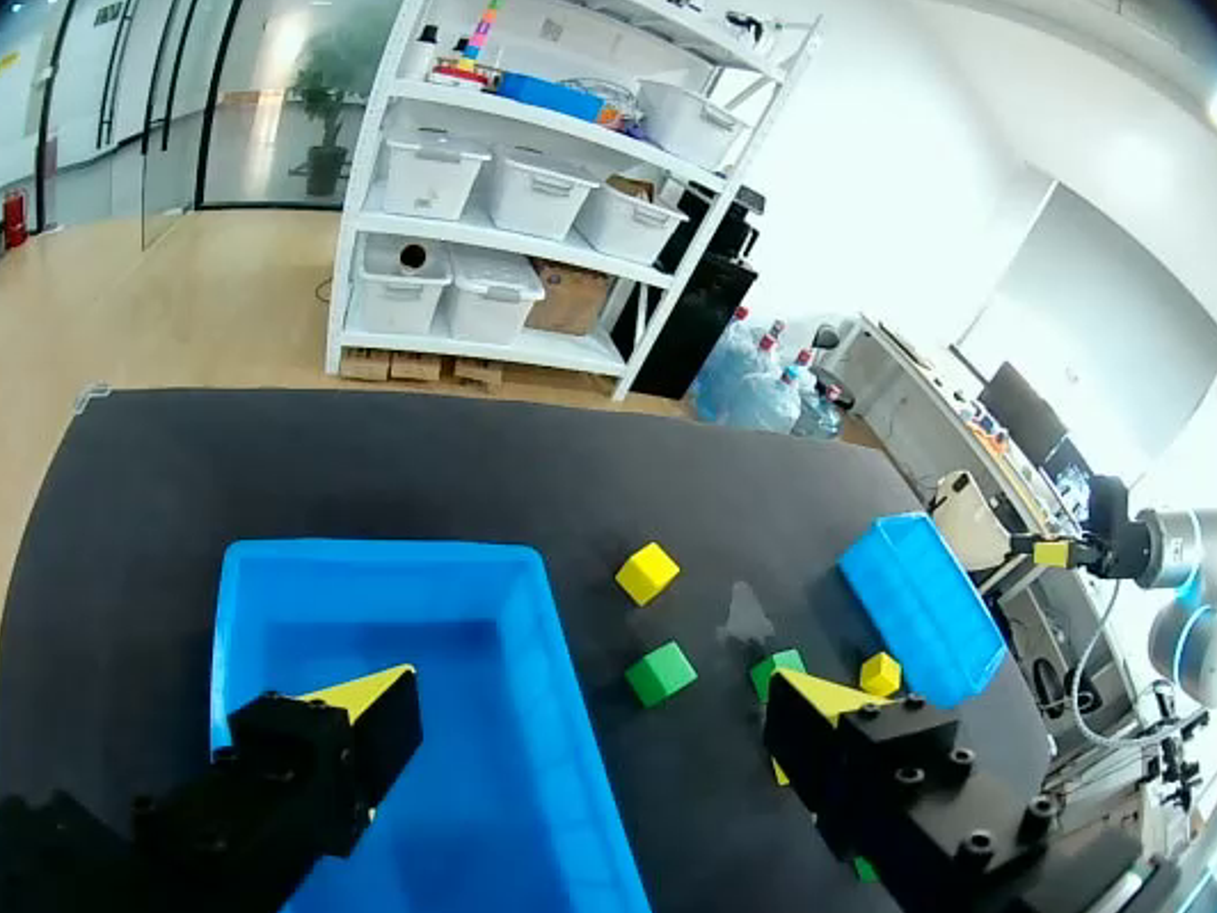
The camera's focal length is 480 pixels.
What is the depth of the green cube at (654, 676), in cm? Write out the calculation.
Real span ≈ 3.9 cm
Endpoints: (635, 689), (686, 658)
Span in pixels = √((686 - 635)² + (689 - 658)²) = 60 px
Distance = focal length × real span / span in pixels = 480 × 3.9 / 60 = 31.2 cm
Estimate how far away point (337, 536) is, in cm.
29.3
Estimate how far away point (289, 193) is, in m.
2.011
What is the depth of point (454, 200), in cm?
112.7
